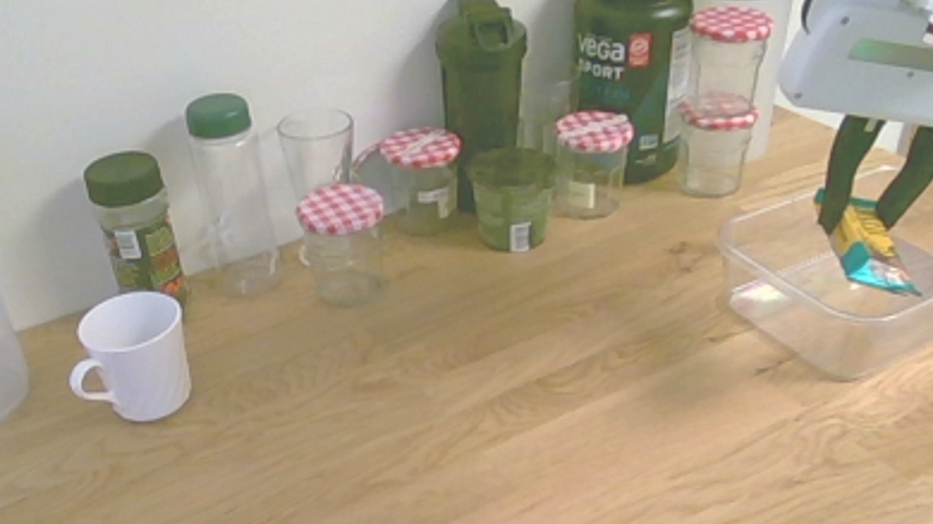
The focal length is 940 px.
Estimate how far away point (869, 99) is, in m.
0.649
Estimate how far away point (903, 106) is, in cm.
65.2
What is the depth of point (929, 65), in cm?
63.5
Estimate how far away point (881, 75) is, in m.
0.639
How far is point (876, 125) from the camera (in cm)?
66.9
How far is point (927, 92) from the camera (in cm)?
64.6
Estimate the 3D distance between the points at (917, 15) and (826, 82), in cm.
6.5
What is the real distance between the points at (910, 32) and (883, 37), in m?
0.016
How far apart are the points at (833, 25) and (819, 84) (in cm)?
4.1
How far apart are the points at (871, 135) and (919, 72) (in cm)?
5.2
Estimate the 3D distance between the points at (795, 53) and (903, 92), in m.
0.079
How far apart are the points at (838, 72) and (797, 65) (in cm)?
2.8
